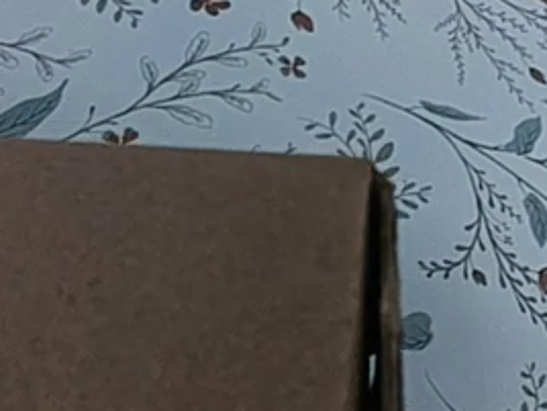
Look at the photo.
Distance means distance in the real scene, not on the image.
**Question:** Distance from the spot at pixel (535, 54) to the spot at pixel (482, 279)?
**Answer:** 13cm

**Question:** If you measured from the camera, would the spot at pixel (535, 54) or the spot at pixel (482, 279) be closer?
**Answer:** the spot at pixel (482, 279)

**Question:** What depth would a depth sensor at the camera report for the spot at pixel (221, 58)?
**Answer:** 26cm

